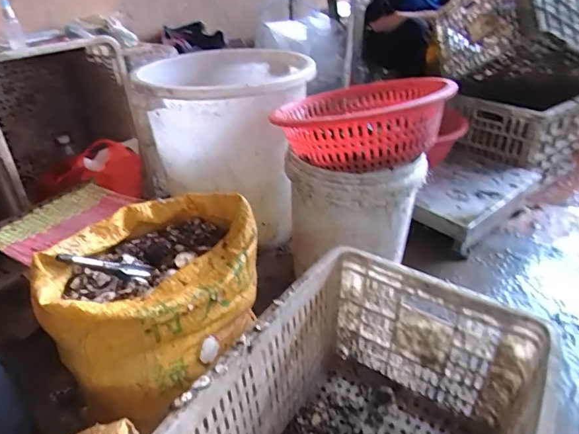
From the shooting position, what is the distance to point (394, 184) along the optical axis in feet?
2.97

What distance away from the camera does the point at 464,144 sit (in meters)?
1.58

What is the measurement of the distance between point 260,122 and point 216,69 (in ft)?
1.55

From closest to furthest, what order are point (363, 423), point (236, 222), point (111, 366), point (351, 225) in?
point (111, 366) < point (236, 222) < point (363, 423) < point (351, 225)

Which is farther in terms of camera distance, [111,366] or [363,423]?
[363,423]

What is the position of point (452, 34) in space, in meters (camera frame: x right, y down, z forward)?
(0.549, -0.614, 1.519)

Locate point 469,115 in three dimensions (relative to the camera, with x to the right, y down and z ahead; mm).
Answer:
(599, -338, 1499)

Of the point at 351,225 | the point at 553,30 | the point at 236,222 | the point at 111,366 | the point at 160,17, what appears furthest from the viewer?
the point at 160,17

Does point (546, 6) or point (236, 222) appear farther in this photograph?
point (546, 6)

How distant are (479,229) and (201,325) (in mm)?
885

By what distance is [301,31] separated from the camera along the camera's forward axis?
6.733 ft

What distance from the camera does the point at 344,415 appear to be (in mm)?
836

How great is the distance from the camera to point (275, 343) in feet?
2.23

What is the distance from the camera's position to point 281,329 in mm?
692

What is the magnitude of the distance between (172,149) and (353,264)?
0.57 metres

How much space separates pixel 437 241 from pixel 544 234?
397 mm

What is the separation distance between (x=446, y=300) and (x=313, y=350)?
9.96 inches

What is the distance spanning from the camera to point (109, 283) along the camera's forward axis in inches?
26.75

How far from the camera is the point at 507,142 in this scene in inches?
57.68

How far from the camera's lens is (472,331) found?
71.8 centimetres

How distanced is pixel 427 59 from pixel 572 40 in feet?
1.82

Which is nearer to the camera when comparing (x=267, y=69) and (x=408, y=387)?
(x=408, y=387)

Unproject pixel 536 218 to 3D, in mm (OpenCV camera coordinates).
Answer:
(778, 5, 1424)
